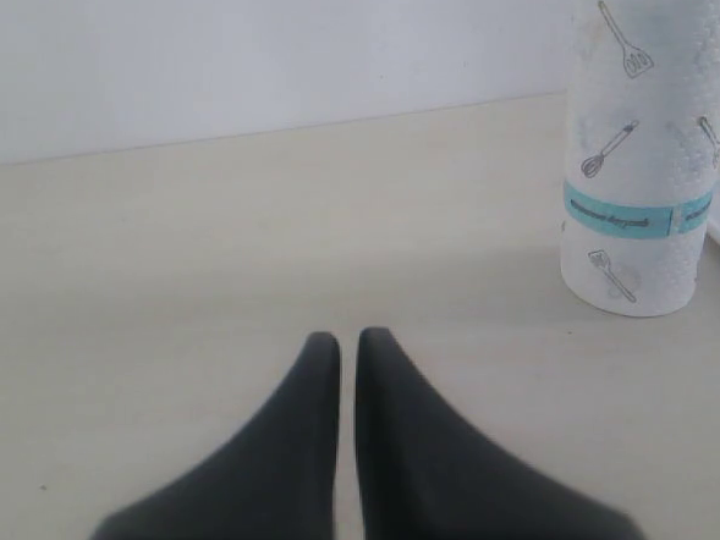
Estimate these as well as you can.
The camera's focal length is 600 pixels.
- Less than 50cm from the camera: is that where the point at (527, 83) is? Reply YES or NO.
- NO
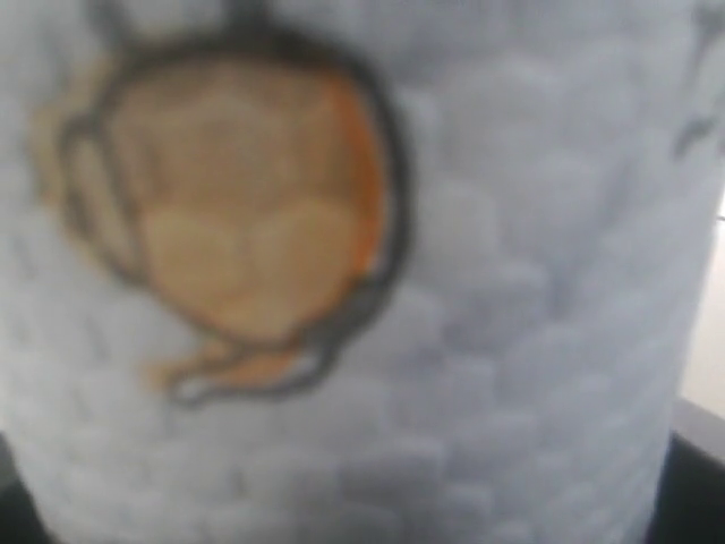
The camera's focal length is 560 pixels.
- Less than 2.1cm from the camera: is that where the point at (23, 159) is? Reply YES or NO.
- NO
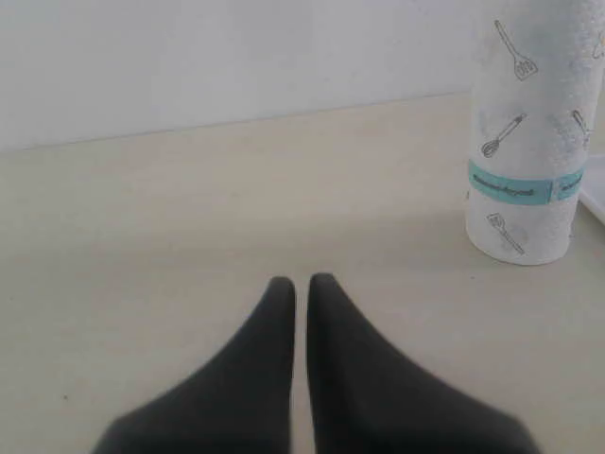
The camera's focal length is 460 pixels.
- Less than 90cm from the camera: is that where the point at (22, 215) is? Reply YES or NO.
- YES
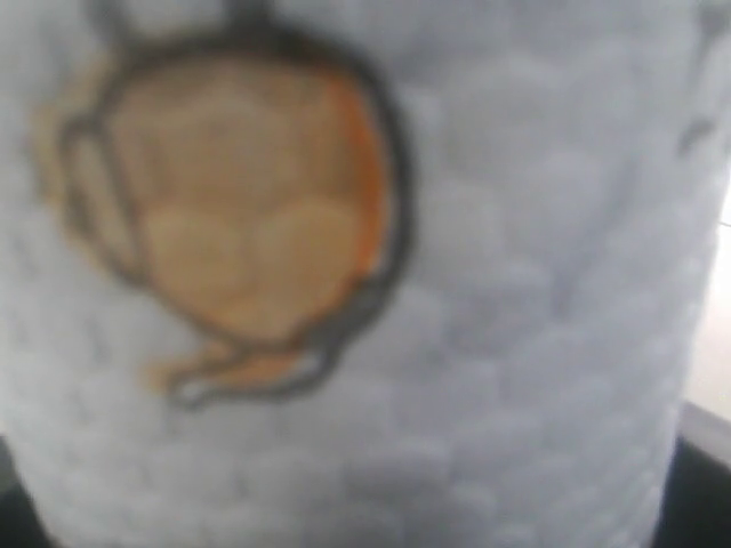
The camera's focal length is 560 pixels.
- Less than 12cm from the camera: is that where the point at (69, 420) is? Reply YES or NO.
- YES
